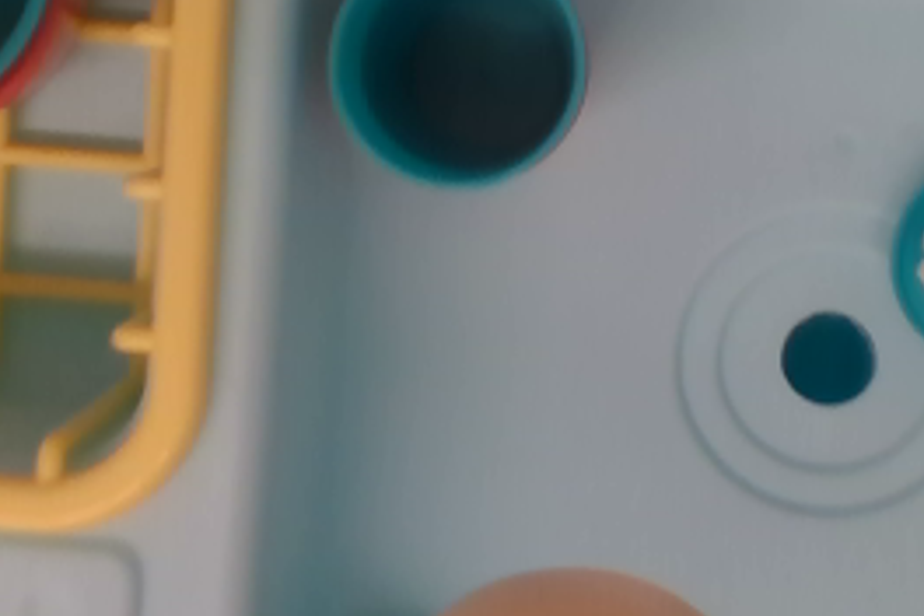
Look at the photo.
In a horizontally flipped copy of this photo, which side of the teal cup would the drain be on: left or right? Answer: Left
From the camera's view, would pushing the drain on its right side make it slide toward the teal cup? Answer: Yes
